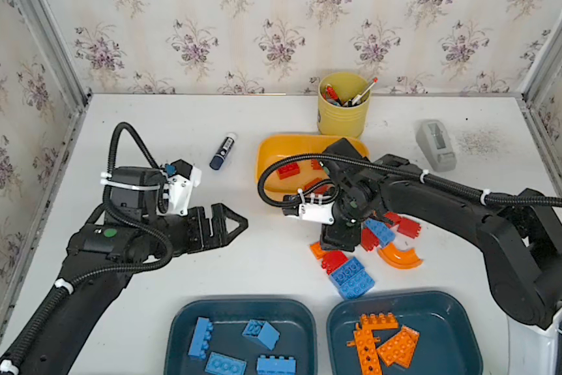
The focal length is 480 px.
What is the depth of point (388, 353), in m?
0.805
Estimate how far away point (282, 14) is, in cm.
111.1
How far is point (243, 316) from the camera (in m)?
0.855
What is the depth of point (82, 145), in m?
1.145
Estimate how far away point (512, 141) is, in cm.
116.2
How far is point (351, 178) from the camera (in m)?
0.753
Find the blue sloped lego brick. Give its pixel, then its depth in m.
(265, 333), 0.823 m
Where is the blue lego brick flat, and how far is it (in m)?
(198, 345), 0.802 m
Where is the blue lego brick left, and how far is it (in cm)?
(217, 364), 80.6 cm
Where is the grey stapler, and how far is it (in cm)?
(431, 134), 111.7 cm
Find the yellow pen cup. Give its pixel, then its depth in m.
(344, 98), 1.101 m
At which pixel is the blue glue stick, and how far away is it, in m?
(223, 149), 1.099 m
